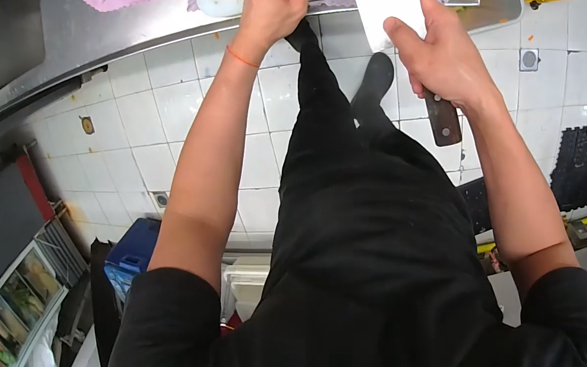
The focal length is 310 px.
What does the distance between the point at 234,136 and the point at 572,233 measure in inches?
74.56

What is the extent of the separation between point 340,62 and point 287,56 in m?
0.234

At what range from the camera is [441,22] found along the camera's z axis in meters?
0.237

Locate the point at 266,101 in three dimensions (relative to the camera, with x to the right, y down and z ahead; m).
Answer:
(-0.129, -0.366, 1.349)

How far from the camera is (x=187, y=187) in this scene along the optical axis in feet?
1.119

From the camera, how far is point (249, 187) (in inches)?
65.11

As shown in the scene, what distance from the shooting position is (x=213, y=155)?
34.4 centimetres

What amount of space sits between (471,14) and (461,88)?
2.822 feet

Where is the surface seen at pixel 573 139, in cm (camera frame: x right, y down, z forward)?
(150.6, -17.4, 113.0)

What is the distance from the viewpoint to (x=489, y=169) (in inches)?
11.52

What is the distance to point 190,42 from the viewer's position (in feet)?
3.986

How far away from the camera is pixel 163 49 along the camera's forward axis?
1265 millimetres

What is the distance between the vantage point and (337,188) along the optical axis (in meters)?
0.444

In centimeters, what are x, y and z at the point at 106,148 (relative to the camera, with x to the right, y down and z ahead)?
(-121.8, -16.1, 169.4)

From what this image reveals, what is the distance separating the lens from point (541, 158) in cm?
122.6
